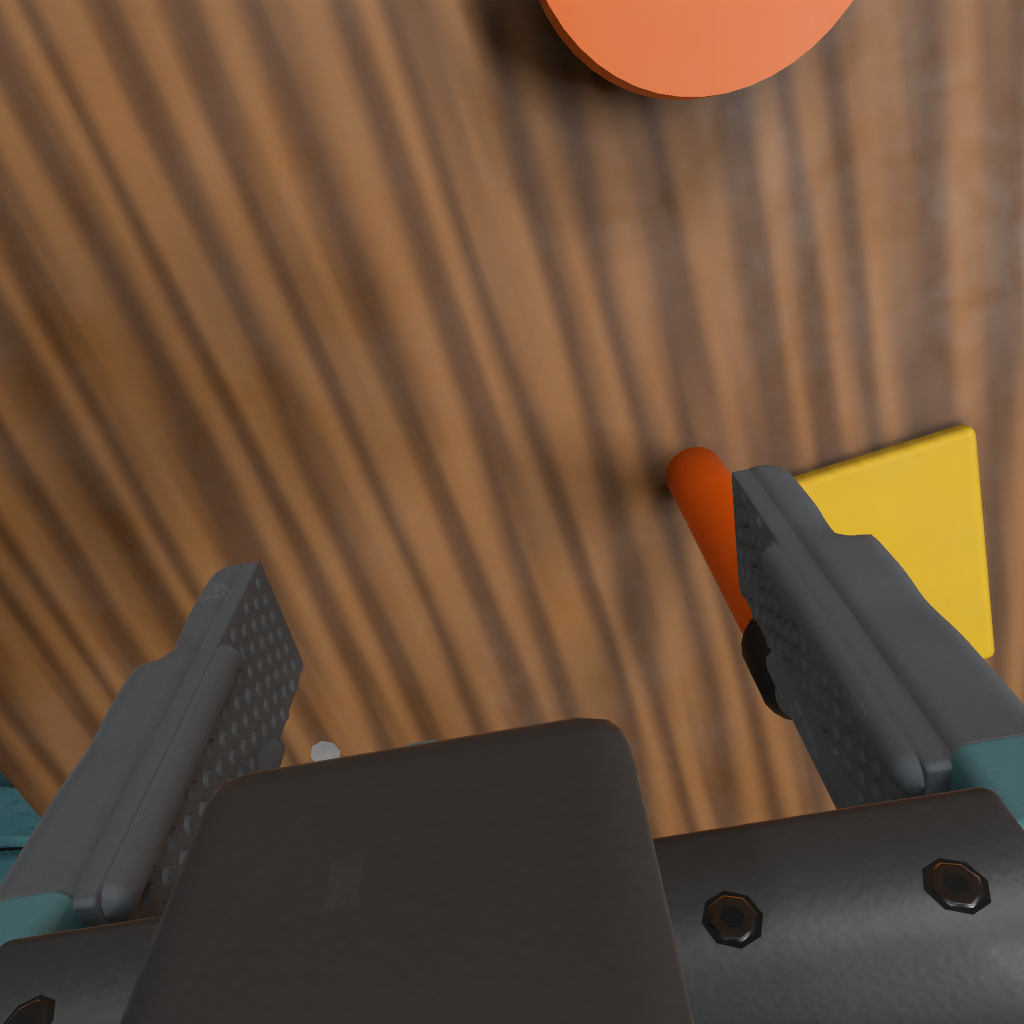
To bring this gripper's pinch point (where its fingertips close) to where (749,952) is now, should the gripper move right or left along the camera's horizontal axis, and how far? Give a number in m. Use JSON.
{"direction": "right", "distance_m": 0.020}

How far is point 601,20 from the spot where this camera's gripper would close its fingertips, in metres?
0.18

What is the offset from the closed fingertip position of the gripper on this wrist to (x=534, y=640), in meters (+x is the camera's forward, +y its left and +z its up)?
(0.227, -0.013, -0.052)

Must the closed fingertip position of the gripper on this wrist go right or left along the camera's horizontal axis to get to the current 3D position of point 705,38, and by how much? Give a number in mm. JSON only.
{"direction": "right", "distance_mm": 60}

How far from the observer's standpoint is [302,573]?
1.201 feet

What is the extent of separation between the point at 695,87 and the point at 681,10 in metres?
0.02

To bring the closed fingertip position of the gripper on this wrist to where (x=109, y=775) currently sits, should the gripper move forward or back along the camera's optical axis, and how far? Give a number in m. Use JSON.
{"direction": "back", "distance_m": 0.052}

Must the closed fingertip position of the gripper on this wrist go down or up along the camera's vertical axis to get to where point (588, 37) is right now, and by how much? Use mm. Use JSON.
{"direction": "up", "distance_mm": 156}

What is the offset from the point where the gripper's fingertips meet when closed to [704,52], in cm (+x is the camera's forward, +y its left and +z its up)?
(7.5, -6.0, 15.3)

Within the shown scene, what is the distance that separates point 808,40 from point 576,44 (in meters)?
0.07

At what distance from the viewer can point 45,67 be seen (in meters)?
0.27

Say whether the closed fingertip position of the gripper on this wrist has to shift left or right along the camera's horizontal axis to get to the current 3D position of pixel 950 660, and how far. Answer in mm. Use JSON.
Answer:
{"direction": "right", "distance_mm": 55}

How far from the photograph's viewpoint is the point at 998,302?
316 millimetres

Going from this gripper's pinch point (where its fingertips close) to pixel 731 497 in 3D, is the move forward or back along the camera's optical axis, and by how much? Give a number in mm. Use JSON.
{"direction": "forward", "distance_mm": 135}

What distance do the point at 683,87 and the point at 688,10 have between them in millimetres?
20

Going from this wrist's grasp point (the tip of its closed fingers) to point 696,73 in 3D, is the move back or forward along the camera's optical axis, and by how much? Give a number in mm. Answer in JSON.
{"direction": "forward", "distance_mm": 77}

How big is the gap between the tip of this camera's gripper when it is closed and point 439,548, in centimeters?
20.6

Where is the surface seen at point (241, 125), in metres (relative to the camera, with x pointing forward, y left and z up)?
(0.283, 0.100, 0.144)

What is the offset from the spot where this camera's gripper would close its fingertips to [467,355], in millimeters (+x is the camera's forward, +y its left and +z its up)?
(164, 17, 79)

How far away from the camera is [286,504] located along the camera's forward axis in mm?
350
